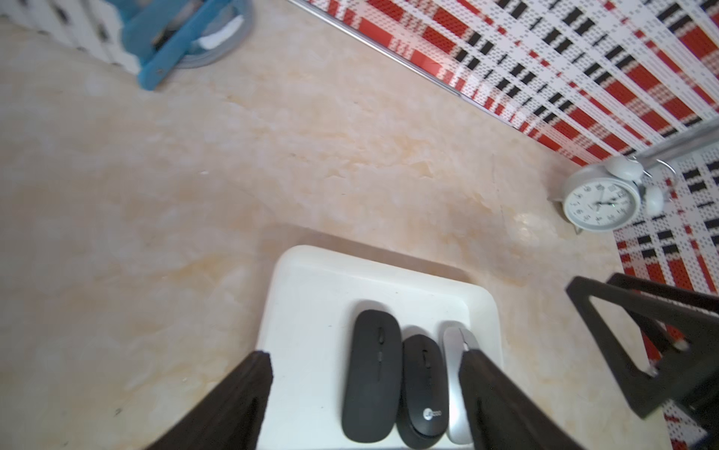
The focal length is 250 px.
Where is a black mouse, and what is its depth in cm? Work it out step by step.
Location: (375, 357)
Edges: (347, 373), (400, 380)
Size in pixels = √((400 - 347)² + (380 - 373)²) = 53 px
Physical size ≈ 5.4 cm
Distance from the camera = focal length · physical size / size in pixels = 250 · 5.4 / 53 = 25.5 cm
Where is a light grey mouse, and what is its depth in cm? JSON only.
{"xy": [458, 339], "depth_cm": 29.9}
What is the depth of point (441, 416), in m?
0.247
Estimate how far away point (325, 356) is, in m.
0.255
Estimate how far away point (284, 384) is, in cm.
23.3
